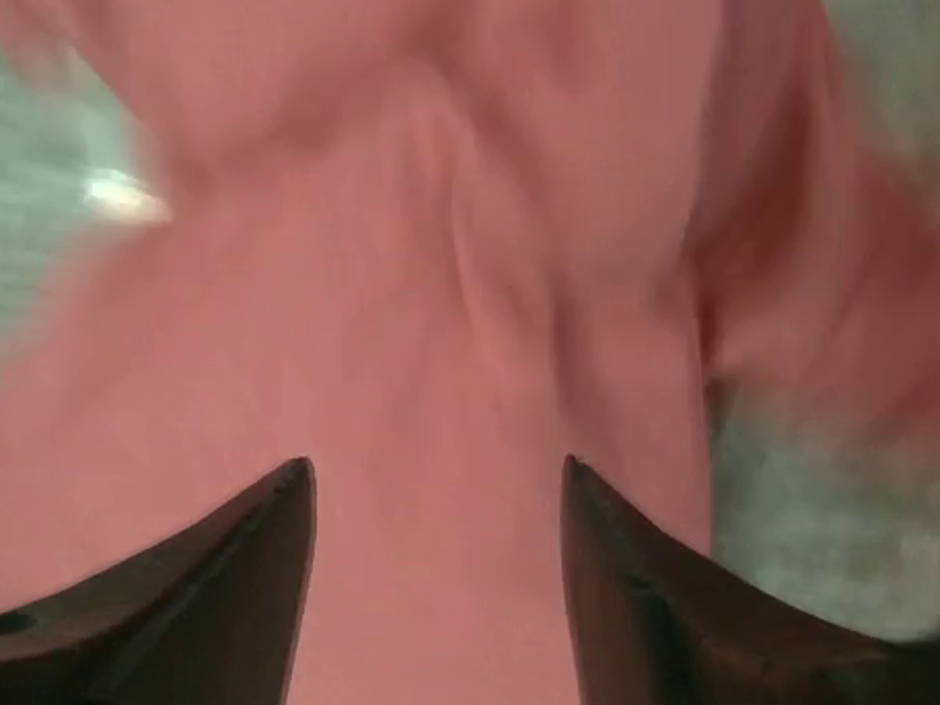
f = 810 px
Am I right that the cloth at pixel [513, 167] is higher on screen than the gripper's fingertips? yes
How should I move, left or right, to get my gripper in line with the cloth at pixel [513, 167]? right
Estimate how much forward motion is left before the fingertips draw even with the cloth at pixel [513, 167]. 165 mm
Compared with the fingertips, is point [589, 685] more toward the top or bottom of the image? bottom
